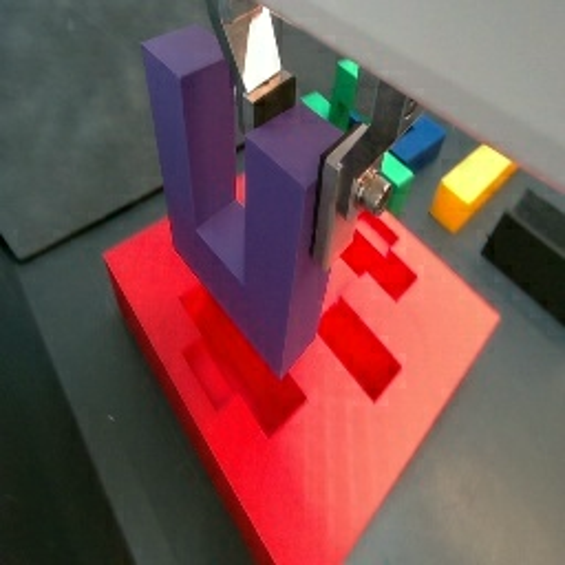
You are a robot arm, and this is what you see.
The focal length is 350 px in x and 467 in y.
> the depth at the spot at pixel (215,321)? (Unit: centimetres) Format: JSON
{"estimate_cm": 29.6}
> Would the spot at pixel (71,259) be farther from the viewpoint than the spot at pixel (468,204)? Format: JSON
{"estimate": false}
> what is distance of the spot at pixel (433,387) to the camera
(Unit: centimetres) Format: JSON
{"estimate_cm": 24.2}
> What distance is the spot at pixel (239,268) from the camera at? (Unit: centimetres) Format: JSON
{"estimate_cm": 18.2}
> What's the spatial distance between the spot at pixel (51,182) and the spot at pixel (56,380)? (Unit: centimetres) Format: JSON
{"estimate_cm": 15.3}
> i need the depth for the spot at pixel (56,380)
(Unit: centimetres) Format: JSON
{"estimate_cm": 26.6}
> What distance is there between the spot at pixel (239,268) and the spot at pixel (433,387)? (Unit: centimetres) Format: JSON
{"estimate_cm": 15.6}
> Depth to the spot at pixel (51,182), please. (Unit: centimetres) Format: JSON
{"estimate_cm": 33.2}
